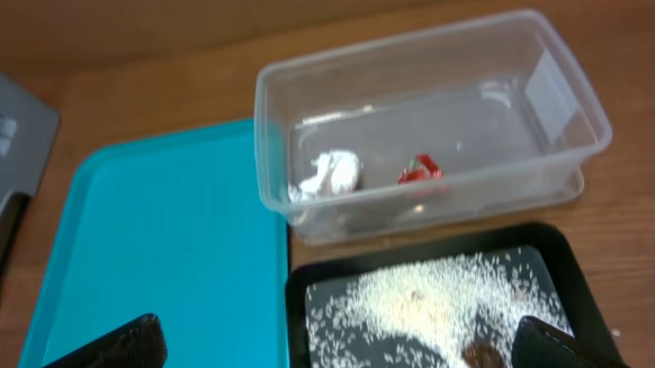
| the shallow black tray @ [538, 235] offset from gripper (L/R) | right by 0.20 metres |
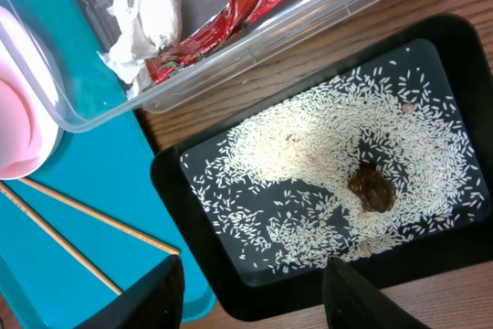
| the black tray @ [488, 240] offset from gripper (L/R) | right by 0.20 metres |
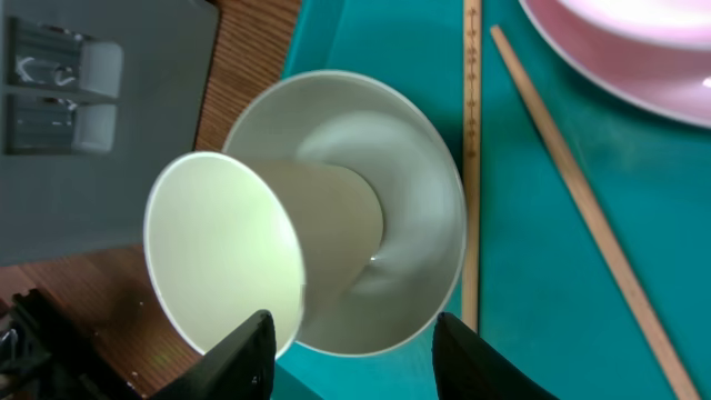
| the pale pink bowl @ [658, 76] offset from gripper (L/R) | right by 0.11 metres |
